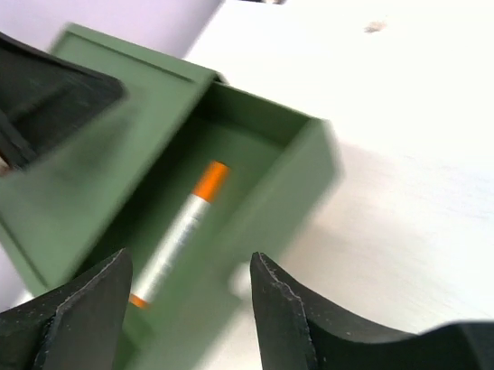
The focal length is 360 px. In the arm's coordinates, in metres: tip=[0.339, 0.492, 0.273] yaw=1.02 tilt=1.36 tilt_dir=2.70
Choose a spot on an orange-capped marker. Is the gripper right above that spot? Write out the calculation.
Orange-capped marker: at (178, 237)
Going straight down, the gripper lands at: (315, 336)
Offset right in the image ≈ -0.060 m
Offset up in the image ≈ 0.056 m
Image right, in the arm's axes = (cos(yaw), sin(yaw)) = (cos(1.02), sin(1.02)) = (0.523, 0.852)
Image up, in the arm's axes = (-sin(yaw), cos(yaw)) = (-0.852, 0.523)
Move = offset right × image right + offset up × image up = -0.060 × (0.523, 0.852) + 0.056 × (-0.852, 0.523) = (-0.079, -0.022) m
Goal = tip + move = (0.339, 0.492) + (-0.079, -0.022) = (0.260, 0.470) m
Length of the move = √((-0.079)² + (-0.022)²) = 0.082 m
Lined up (within 0.02 m)? 0.082 ≥ 0.02, so no
